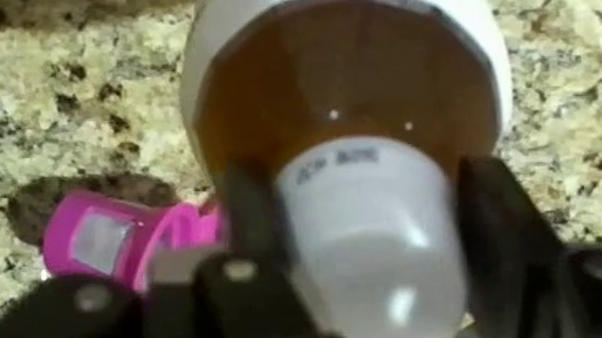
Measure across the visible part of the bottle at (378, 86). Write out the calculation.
True size ≈ 6.1 cm
Opposite edges: (185, 53), (509, 109)
Apparent size = √((509 − 185)² + (109 − 53)²) = 329 px
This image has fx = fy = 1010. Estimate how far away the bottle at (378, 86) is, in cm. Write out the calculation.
Distance = focal length × true size / apparent size = 1010 × 6.1 / 329 = 18.7 cm
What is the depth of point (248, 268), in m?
0.127
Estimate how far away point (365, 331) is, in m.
0.152
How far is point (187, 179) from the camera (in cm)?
39.8
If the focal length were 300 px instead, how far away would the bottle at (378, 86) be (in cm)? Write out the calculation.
Distance = focal length × true size / apparent size = 300 × 6.1 / 329 = 5.6 cm
